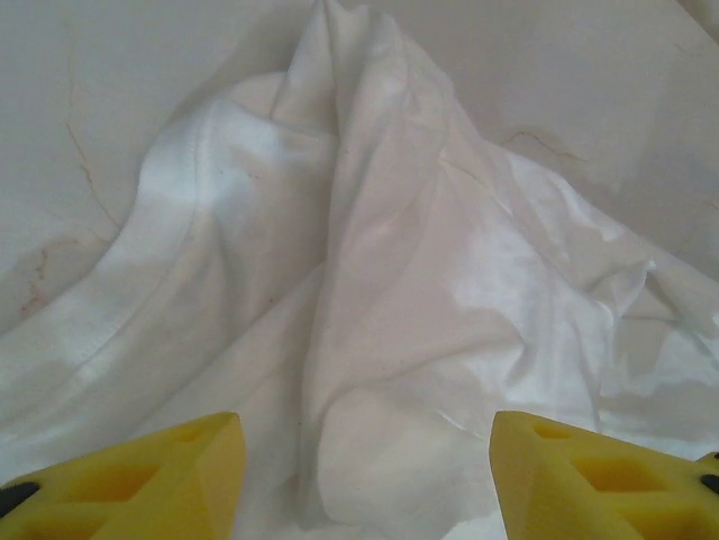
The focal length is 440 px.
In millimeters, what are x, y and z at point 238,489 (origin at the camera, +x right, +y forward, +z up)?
(-25, 92, -46)

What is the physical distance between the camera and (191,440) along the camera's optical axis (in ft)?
0.258

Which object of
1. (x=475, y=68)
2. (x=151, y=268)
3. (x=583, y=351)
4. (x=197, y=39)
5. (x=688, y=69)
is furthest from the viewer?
(x=688, y=69)

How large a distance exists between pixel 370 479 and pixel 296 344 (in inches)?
2.49

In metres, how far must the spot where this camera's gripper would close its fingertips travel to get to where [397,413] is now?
0.097

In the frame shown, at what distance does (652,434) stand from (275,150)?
29.4 centimetres

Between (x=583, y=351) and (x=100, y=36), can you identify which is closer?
(x=100, y=36)

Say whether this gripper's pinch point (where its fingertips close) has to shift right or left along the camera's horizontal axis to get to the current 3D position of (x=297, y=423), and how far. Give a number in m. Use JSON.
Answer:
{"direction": "left", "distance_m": 0.027}

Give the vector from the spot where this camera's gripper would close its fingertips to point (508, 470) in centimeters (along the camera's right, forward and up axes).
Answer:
(2.7, -0.9, -0.4)

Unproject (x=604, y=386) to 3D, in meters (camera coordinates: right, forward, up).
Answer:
(0.153, 0.274, -0.073)

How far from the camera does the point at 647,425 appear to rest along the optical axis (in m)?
0.286

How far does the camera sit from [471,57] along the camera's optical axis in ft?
0.915

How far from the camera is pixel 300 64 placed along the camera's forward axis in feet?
0.695

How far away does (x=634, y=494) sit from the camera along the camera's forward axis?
0.195ft

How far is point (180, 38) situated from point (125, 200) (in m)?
0.077

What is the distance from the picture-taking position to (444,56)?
0.875ft

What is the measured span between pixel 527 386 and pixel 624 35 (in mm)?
348

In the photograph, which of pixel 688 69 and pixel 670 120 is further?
pixel 688 69

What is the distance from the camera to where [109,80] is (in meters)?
0.169

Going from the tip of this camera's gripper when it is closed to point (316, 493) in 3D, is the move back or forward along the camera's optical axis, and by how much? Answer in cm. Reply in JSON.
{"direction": "forward", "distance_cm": 7.1}

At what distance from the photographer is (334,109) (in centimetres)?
21.7

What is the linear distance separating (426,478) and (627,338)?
185 millimetres

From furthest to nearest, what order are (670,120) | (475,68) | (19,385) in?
(670,120)
(475,68)
(19,385)

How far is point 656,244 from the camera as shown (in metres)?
0.342

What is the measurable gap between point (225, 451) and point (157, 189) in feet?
0.393

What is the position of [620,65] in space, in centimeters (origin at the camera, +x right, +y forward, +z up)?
(22.2, 37.3, 17.4)

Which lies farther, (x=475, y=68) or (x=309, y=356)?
(x=475, y=68)
